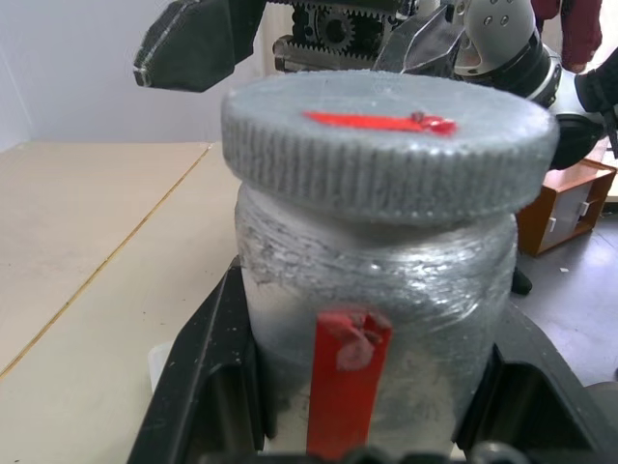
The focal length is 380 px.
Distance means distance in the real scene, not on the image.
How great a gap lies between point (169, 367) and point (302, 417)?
0.023m

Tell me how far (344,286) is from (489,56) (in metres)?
0.248

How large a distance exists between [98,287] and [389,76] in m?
0.346

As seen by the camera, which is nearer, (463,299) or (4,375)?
(463,299)

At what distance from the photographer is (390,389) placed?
57 mm

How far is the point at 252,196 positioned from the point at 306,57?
0.366 feet

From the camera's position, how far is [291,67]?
6.00 inches

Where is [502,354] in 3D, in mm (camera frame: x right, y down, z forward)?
(31, 19, 60)

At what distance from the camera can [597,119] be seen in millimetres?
274

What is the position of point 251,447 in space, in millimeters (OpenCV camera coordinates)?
(-10, 37, 65)

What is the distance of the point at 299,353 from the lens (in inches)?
2.24

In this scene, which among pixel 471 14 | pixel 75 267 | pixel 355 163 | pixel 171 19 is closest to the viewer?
pixel 355 163

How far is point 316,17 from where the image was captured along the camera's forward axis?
0.138m

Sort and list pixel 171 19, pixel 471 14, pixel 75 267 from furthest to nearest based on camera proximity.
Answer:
pixel 75 267, pixel 471 14, pixel 171 19

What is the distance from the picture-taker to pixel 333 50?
0.142 metres

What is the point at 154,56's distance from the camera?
91 mm

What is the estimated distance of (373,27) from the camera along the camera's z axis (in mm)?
130

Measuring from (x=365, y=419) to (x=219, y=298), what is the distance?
3.3cm

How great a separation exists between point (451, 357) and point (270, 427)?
3.4 centimetres

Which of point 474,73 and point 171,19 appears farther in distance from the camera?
point 474,73

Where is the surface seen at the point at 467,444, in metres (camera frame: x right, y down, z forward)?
(0.028, 0.037, 0.066)

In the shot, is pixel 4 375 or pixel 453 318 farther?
pixel 4 375

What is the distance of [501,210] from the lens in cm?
5.2
